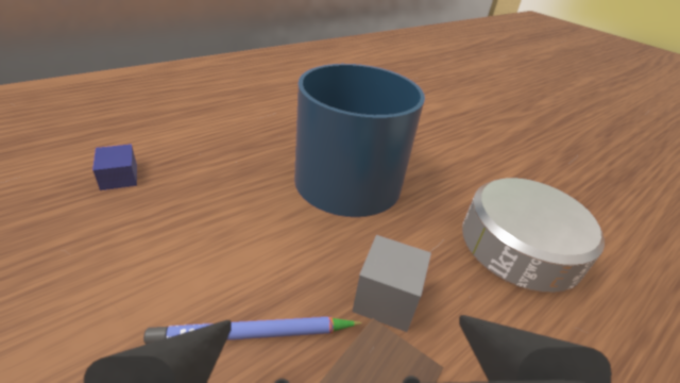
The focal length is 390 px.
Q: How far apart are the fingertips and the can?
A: About 146 mm from the can.
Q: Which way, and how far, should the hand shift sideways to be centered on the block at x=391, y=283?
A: Best guess: 25 mm right.
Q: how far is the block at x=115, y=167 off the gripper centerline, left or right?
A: Something like 164 mm left.
